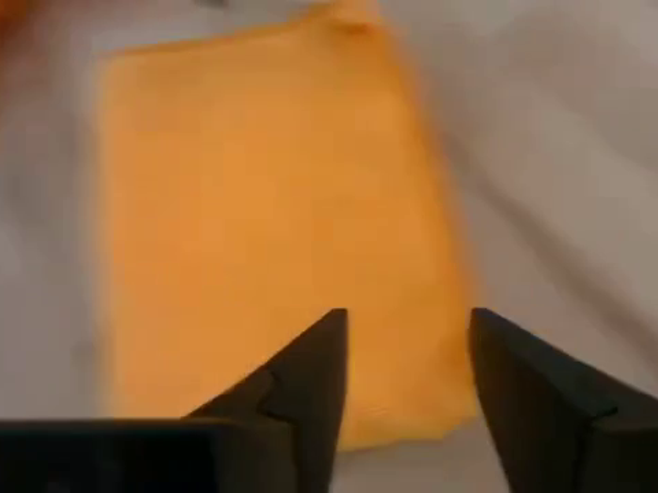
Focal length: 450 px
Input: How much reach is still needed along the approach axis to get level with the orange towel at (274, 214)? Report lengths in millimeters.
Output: 96 millimeters
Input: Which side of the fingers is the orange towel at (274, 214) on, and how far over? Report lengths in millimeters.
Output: 55 millimeters left
